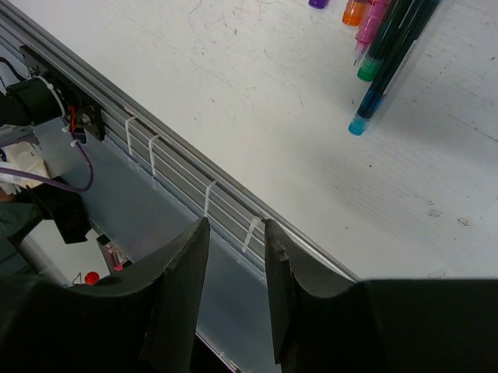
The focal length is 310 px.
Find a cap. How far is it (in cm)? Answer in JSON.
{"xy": [367, 73], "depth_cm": 16.2}
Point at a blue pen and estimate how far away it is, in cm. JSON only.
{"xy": [415, 21], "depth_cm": 13.6}
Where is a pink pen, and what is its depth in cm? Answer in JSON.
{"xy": [367, 30], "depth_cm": 15.1}
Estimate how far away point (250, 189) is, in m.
0.30
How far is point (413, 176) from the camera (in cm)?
18.4
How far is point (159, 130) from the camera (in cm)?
36.3
